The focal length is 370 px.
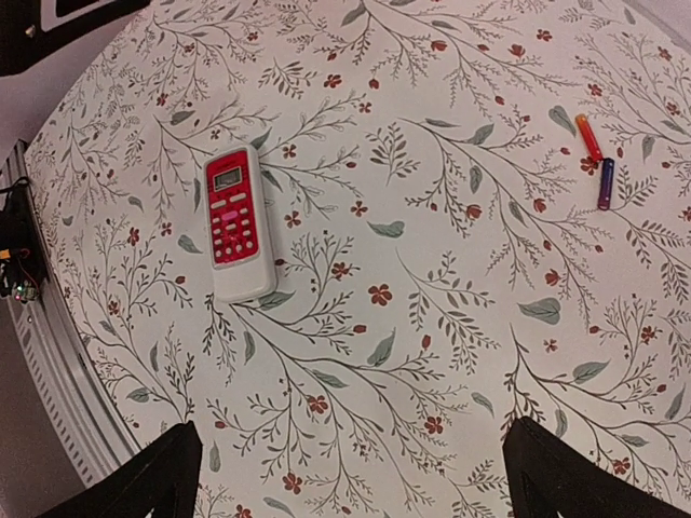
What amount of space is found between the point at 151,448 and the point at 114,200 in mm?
363

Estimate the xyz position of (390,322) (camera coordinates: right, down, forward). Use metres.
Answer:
(0.031, 0.047, 0.264)

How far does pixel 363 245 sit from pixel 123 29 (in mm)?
524

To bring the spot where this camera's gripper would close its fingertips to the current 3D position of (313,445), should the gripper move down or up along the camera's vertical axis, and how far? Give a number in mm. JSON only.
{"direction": "down", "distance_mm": 92}

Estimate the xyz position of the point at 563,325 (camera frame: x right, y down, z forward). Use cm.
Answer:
(15.7, 4.9, 23.4)

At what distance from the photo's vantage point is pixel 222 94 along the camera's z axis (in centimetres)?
34.0

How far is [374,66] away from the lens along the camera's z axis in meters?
0.307

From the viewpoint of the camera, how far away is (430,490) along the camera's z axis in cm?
23.3

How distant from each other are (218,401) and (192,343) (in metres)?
0.055

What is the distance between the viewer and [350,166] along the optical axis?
0.292 meters

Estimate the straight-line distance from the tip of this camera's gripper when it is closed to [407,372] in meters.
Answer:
0.169

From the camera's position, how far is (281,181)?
0.304 meters

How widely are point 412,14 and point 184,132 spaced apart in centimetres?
26.2

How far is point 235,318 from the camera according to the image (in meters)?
0.291

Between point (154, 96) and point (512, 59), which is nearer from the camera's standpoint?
point (512, 59)

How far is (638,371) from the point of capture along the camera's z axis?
0.212 m

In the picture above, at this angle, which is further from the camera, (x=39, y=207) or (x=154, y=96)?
(x=39, y=207)

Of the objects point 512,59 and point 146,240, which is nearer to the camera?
point 512,59

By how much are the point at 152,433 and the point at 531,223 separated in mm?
379

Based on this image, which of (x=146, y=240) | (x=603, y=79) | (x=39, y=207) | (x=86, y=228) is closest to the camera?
(x=603, y=79)

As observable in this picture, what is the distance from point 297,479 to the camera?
25.6 cm

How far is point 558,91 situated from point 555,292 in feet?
0.579

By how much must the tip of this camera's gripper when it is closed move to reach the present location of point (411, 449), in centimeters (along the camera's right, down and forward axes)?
(4.6, 8.8, 14.9)

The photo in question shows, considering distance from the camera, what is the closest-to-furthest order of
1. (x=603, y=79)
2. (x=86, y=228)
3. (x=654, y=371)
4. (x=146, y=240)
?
(x=654, y=371) → (x=603, y=79) → (x=146, y=240) → (x=86, y=228)

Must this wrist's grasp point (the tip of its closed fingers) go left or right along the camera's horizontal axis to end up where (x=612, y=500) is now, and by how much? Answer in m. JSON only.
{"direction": "right", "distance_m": 0.050}

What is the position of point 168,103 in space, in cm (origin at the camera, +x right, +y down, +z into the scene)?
(-20.1, -17.4, 35.8)

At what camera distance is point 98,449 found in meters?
0.302
